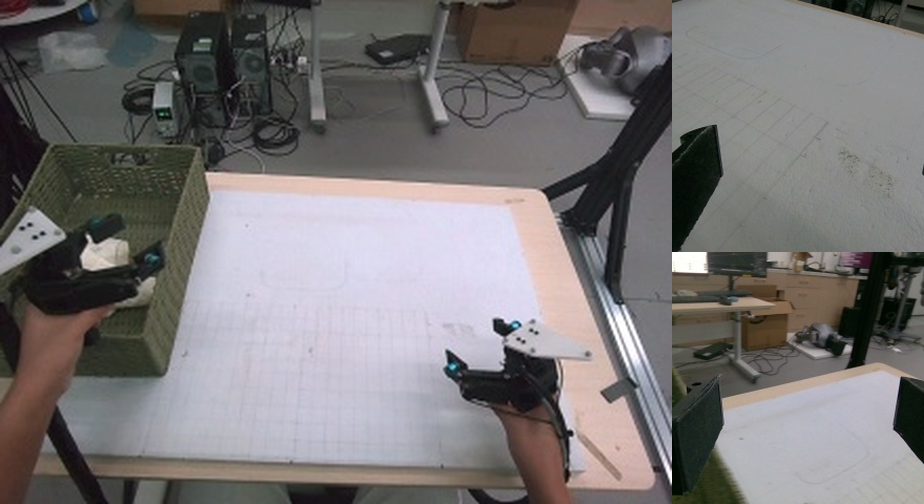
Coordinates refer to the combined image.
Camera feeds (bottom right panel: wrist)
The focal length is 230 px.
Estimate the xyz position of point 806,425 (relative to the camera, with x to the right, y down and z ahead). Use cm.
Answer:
(1.5, 9.3, 44.4)

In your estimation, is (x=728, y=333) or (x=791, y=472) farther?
(x=728, y=333)

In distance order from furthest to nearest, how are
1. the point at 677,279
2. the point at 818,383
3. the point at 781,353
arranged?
the point at 781,353 → the point at 677,279 → the point at 818,383

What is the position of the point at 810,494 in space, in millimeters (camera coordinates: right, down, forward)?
(16, 159, 313)

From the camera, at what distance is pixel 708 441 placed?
8.3cm

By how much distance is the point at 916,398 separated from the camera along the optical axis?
90 millimetres

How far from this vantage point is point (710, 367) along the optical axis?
2049 mm

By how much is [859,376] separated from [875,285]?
92.9cm

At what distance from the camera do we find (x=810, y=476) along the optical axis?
0.339m

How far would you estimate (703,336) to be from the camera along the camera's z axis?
72.91 inches

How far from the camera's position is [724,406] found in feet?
1.579

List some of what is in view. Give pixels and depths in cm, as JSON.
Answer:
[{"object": "white gridded mat", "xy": [826, 436], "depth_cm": 42.5}]

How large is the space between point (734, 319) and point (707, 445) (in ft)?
6.481

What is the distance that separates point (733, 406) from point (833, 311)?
3.198 meters

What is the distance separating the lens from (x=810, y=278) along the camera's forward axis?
9.803 ft

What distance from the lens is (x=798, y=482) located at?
1.071ft

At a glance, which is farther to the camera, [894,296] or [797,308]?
[894,296]

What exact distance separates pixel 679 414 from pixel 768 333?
257.5 centimetres
